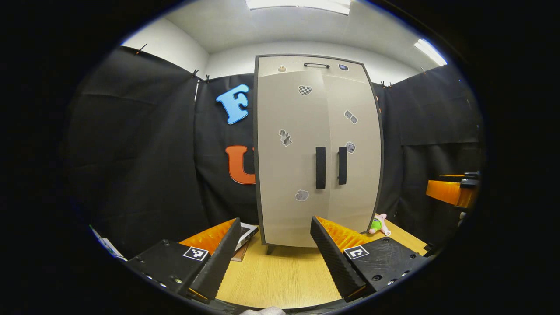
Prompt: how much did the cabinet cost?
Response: can't tell from the photo

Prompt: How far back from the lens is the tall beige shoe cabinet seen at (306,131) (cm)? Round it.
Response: 41

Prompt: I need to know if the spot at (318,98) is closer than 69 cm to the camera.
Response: Yes.

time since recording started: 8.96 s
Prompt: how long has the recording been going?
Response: it's been going for 8.96 s.

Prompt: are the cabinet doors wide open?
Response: no, they're shut

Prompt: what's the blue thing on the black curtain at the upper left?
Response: a letter f

